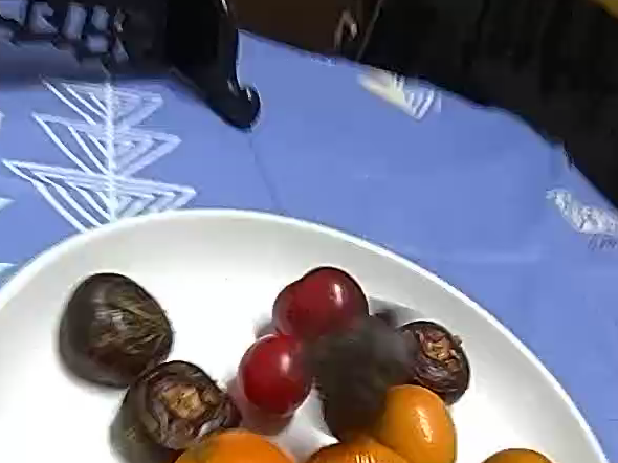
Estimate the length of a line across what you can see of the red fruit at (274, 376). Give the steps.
Actual size: about 3.0 cm
Endpoints: (268, 334), (280, 415)
Size in pixels = sqrt((280 - 268)^2 + (415 - 334)^2) = 82 px
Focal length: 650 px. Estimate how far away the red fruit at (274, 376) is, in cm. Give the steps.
Depth = focal length * actual size / size in pixels = 650 * 3.0 / 82 = 23.8 cm
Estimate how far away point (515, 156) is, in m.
0.614
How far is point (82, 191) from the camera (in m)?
0.324
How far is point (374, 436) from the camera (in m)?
0.218
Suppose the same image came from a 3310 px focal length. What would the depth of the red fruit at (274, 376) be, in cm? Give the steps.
Depth = focal length * actual size / size in pixels = 3310 * 3.0 / 82 = 121.1 cm
